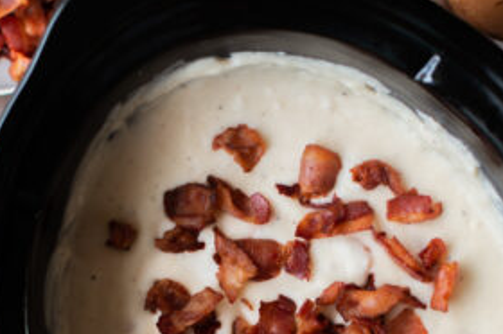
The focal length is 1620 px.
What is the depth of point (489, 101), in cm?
63.6
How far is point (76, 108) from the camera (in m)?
0.634
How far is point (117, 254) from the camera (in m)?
0.667
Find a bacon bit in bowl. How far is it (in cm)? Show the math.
Location: (378, 176)
Opposite edges: (352, 169), (405, 185)
Span in pixels = sqrt((405 - 352)^2 + (185 - 169)^2) = 55 px
True span: about 2.2 cm
Distance from the camera = focal length * true span / span in pixels = 1620 * 2.2 / 55 = 64.8 cm
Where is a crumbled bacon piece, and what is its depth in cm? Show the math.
Location: (372, 302)
Opposite edges: (336, 306), (417, 298)
Span in pixels = sqrt((417 - 336)^2 + (306 - 298)^2) = 81 px
True span: about 3.3 cm
Distance from the camera = focal length * true span / span in pixels = 1620 * 3.3 / 81 = 66.0 cm
